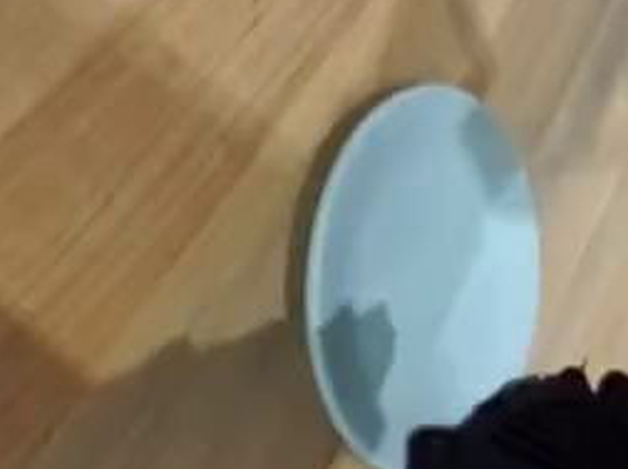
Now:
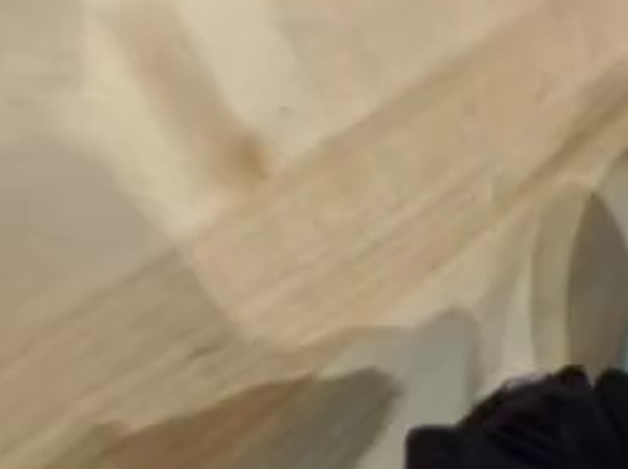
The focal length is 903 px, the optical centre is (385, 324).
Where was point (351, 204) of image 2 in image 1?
[40, 220]
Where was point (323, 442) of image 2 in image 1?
out of view
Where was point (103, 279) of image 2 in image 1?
out of view
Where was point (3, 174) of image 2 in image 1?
out of view
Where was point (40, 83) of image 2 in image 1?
out of view
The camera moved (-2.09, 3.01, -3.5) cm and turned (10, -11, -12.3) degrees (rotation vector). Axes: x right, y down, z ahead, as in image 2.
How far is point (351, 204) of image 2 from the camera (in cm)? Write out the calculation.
In image 1: (40, 220)
Lens distortion: small
Corrected for the turn = (40, 220) rotated by (-10, 11, 12.3) degrees = (240, 330)
Parallax in y = 330 - 204 = 126 px
Pixels from centre = 330 - 324 = 6 px
Depth = (focal length × move down - pixels from centre × move ahead) / parallax = (903 × 3.01 - 6 × (-3.5)) / 126 = (2718.03 - (-21)) / 126 = 2739.03 / 126 = 21.7 cm
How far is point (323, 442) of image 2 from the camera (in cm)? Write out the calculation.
In image 1: out of view, so can't triangulate
Depth by eye ≈ 22.2 cm
